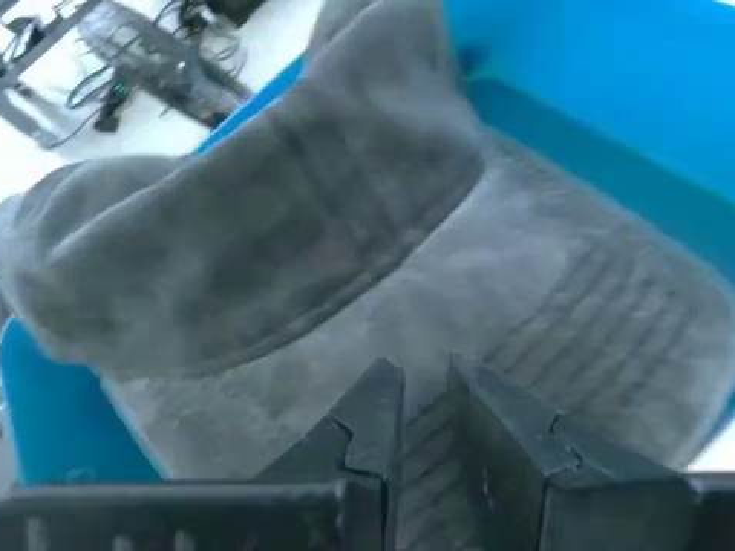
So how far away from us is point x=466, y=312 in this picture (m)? 0.13
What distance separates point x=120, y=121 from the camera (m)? 2.02
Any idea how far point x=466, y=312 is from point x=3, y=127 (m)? 2.93
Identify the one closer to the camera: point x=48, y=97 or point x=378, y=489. point x=378, y=489
